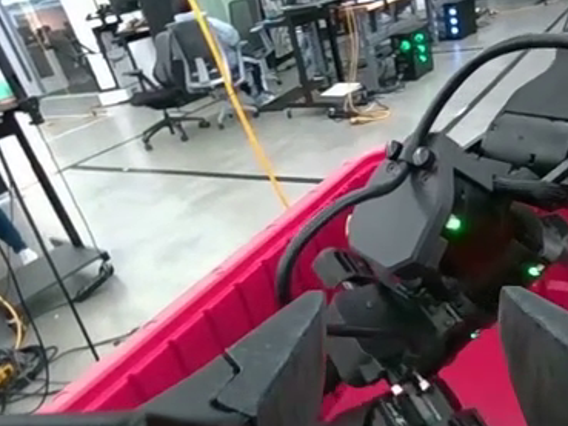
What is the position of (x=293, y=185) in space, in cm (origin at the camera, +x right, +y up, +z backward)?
(6.9, 17.4, -319.0)

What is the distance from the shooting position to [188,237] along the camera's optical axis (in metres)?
2.953

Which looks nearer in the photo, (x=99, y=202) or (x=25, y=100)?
(x=25, y=100)

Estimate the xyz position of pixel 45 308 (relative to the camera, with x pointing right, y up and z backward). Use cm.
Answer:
(-117.1, -47.8, -268.9)

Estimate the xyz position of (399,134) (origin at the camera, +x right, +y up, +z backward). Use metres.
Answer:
(0.827, 0.560, -3.487)

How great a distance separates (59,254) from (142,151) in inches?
75.98

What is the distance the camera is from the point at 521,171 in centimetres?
27.0

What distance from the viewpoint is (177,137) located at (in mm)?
4863

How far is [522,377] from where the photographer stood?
0.087m

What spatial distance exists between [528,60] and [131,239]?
3.549 m

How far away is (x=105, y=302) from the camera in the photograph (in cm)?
255.8

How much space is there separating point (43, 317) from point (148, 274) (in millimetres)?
506

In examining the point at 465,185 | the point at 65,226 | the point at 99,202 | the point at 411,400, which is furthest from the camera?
the point at 99,202

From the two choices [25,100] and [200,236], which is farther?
[200,236]

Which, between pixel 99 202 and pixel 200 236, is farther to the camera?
pixel 99 202

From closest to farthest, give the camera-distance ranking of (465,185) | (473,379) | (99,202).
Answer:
(465,185)
(473,379)
(99,202)

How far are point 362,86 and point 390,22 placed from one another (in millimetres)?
914

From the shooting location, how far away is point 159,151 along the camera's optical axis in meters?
4.589

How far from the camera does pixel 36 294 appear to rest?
2682 mm

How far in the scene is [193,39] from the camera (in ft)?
14.939

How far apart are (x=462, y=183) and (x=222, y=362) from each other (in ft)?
0.679

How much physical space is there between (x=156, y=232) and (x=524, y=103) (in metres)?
2.955

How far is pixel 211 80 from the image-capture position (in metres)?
4.644
